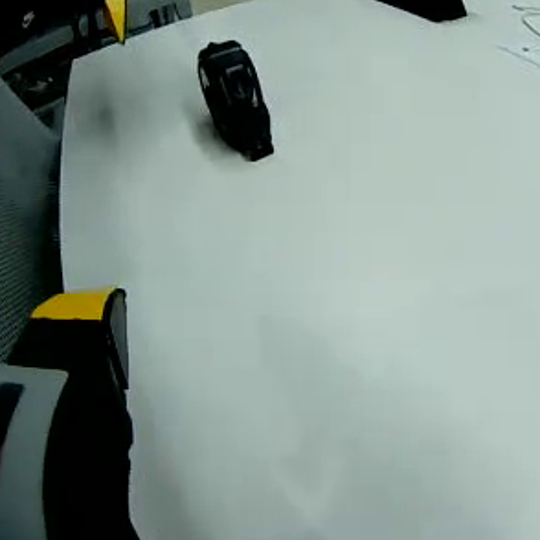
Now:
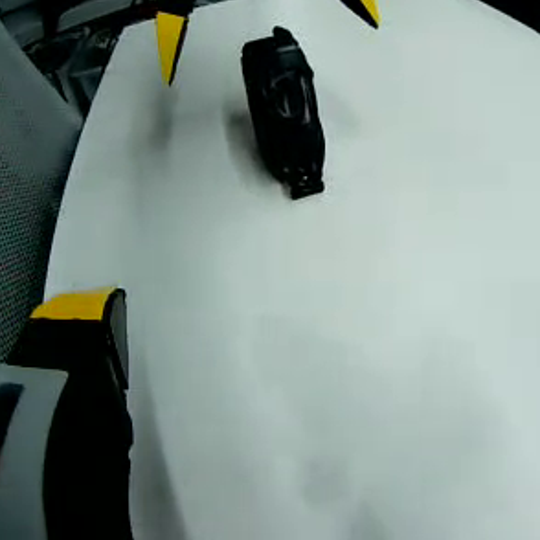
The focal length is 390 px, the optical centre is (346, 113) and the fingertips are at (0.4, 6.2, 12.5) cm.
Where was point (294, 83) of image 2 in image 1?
[244, 73]
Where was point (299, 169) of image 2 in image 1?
[254, 138]
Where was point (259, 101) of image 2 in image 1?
[216, 91]
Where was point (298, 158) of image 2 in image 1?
[251, 131]
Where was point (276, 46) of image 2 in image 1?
[224, 48]
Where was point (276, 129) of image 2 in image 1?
[233, 110]
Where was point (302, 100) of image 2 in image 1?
[250, 84]
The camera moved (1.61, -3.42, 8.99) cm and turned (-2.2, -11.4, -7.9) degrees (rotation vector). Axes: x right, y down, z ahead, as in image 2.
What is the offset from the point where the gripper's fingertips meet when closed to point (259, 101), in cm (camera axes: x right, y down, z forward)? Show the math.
Match in image 1: (216, 91)
Lens distortion: too large to triangulate
Estimated depth ≈ 25.4 cm
Right of the camera = (x - centre x) · depth / focal length = (259 - 346) · 25.4 / 390 = -5.7 cm
Down from the camera = (y - centre y) · depth / focal length = (101 - 113) · 25.4 / 390 = -0.8 cm
From the fingertips = (right, down, depth) - fingertips = (-5.7, -0.8, 25.4) - (0.4, 6.2, 12.5) = (-6.1, -7.0, 12.9) cm
If I closed now, would that point be between the fingertips? no
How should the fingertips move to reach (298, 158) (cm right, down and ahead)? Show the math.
Match in image 1: (251, 131)
Lens distortion: small
Corrected for the turn = (251, 131) rotated by (2.2, 11.4, 7.9) degrees = (330, 108)
Parallax in y = 108 - 158 = -50 px
Pixels from centre = 108 - 113 = -5 px
Depth = (focal length · move down - pixels from centre · move ahead) / parallax = (390 · (-3.42) - (-5) · 8.99) / (-50) = (-1333.8 - (-44.95)) / (-50) = -1288.85 / (-50) = 25.8 cm
Right of the camera = (x - centre x) · depth / focal length = (298 - 346) · 25.8 / 390 = -3.2 cm
Down from the camera = (y - centre y) · depth / focal length = (158 - 113) · 25.8 / 390 = 3.0 cm
From the fingertips = (right, down, depth) - fingertips = (-3.2, 3.0, 25.8) - (0.4, 6.2, 12.5) = (-3.6, -3.2, 13.3) cm
If I closed now, would that point be between the fingertips? no
